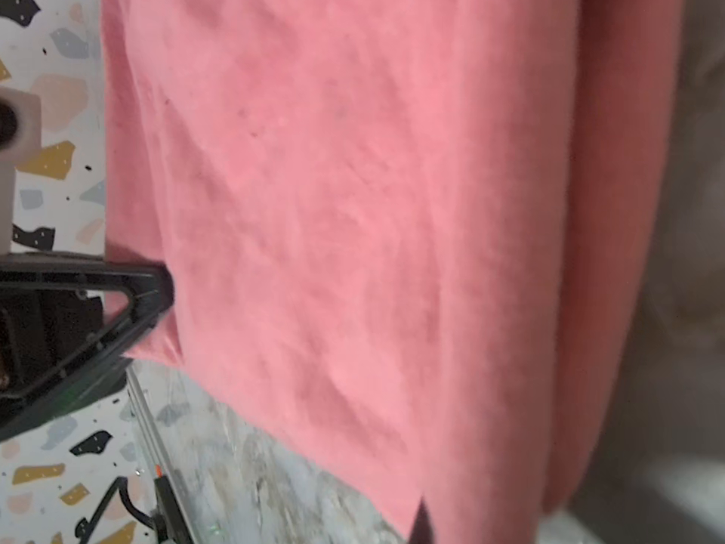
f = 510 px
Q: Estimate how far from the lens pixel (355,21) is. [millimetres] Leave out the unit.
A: 79
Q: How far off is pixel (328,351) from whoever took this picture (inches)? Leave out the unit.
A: 4.8
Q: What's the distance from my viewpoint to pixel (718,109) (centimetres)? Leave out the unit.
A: 5.3
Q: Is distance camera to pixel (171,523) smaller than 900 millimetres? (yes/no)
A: Yes
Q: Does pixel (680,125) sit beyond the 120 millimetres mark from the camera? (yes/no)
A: No
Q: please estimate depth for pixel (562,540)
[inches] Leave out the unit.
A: 3.9
